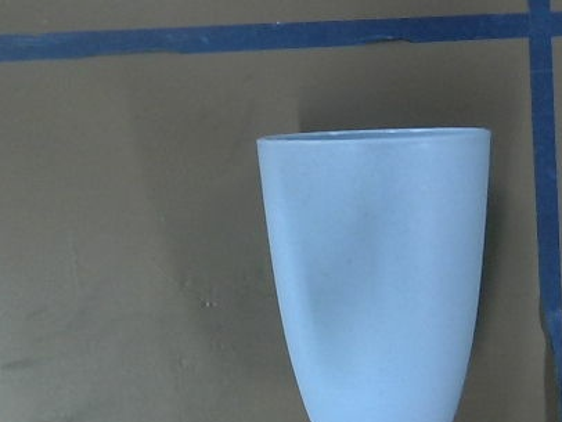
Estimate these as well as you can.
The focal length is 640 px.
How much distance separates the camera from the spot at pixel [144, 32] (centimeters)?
The depth is 25.4 centimeters.
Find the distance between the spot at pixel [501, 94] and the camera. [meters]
0.260 meters from the camera.
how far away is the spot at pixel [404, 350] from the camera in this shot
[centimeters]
The spot at pixel [404, 350] sits about 19.5 centimeters away.
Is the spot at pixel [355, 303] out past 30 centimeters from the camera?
No.
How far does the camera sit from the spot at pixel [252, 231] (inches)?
10.2 inches.
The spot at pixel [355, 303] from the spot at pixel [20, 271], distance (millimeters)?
Roughly 137 millimeters in a straight line.
